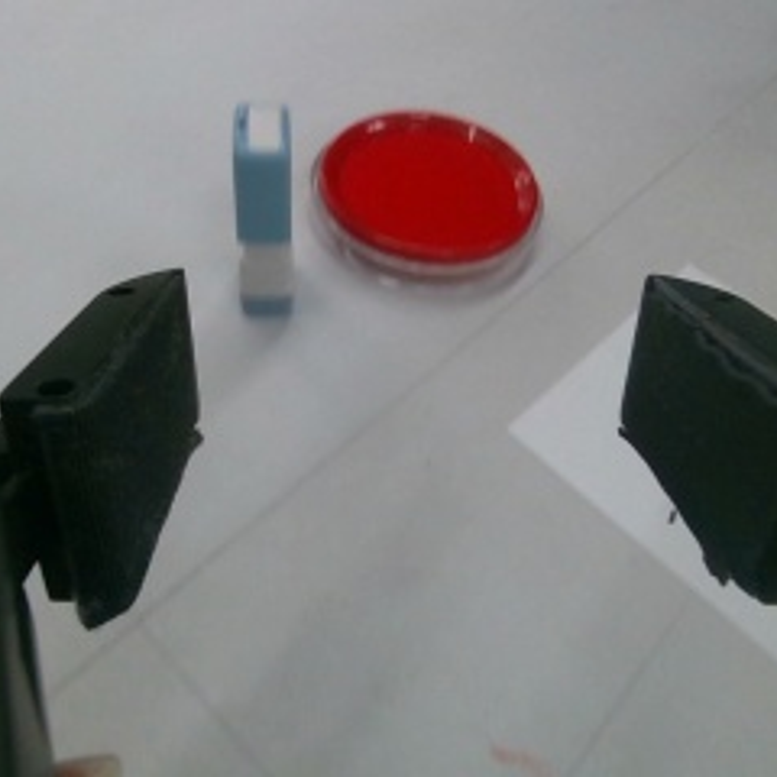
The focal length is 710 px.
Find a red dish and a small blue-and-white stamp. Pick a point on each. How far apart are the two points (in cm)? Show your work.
Red dish: at (425, 192), depth ≈ 23.8 cm
Small blue-and-white stamp: at (267, 202), depth ≈ 18.4 cm
Gap in the image plane ≈ 4.9 cm
Depth gap = 23.8 - 18.4 = 5.4 cm
Distance = sqrt(gap in the image plane^2 + depth gap^2) = sqrt(4.9^2 + 5.4^2) = 7.3 cm
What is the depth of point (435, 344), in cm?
21.7
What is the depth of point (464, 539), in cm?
18.2
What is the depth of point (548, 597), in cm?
17.5
